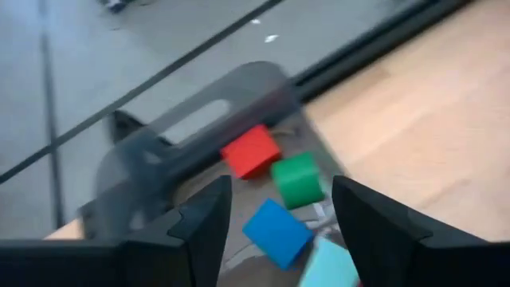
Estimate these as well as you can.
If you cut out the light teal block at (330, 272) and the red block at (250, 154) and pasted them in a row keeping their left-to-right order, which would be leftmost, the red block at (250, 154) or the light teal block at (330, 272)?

the red block

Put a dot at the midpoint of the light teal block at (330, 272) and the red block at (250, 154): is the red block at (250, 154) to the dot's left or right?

left

